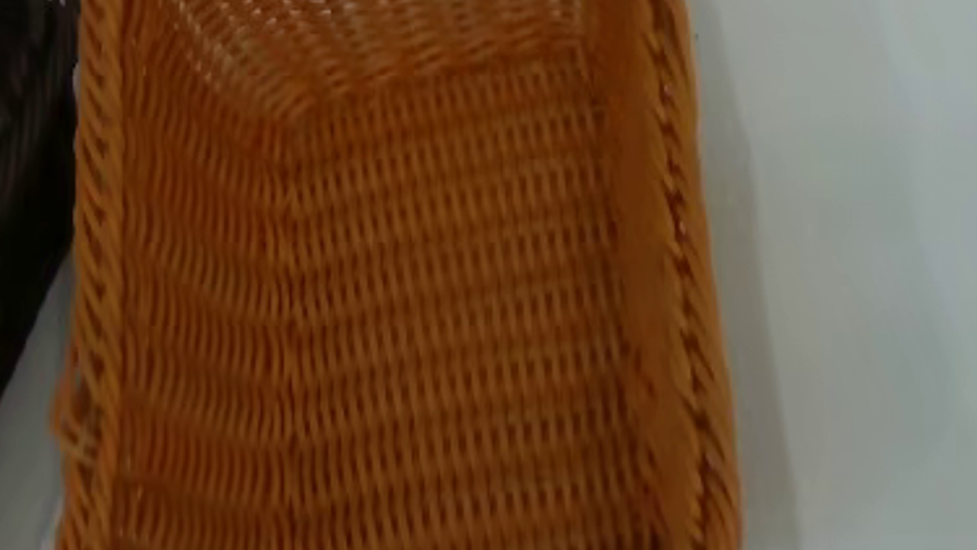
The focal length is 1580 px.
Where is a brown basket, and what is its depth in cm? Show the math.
Location: (394, 426)
Endpoints: (80, 276), (710, 261)
Size in the image = sqrt((710 - 80)**2 + (276 - 261)**2) = 630 px
Real size ~ 19.7 cm
Depth = focal length * real size / size in the image = 1580 * 19.7 / 630 = 49.4 cm
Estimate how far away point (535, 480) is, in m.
0.514
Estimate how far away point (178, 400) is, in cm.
50.2
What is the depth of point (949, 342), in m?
0.514
